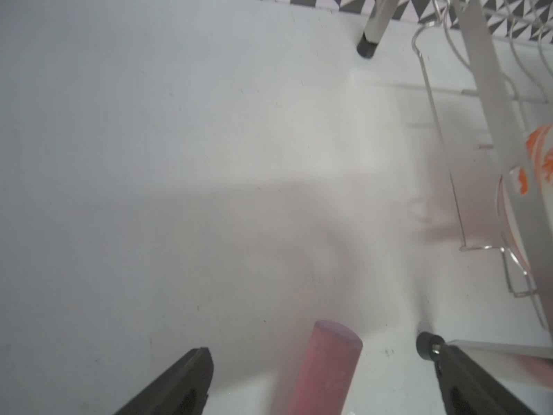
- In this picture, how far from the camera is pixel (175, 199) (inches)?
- About 5.8 inches.
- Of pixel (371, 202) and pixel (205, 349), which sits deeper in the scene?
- Pixel (371, 202).
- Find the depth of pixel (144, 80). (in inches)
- About 6.7 inches.
